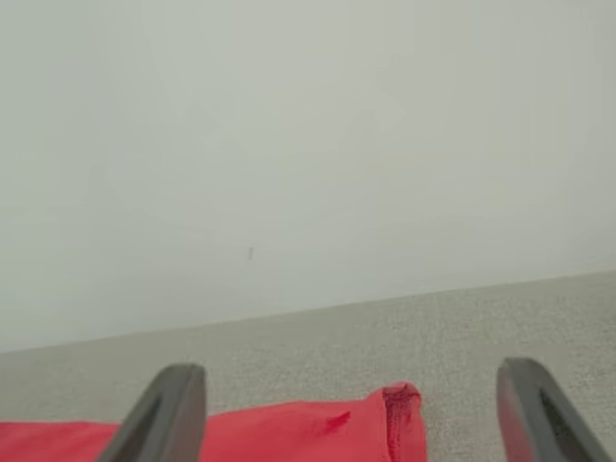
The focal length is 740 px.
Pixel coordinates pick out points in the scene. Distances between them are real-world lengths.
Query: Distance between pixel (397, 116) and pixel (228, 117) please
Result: 0.139 meters.
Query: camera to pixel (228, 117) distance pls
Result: 0.628 meters.
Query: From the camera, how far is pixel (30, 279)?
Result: 0.696 meters.
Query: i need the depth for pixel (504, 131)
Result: 0.606 meters.
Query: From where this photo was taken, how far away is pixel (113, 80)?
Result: 0.628 meters.
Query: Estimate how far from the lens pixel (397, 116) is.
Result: 0.613 meters.
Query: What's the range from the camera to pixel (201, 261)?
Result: 0.673 meters.
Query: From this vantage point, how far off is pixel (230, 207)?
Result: 0.654 meters.
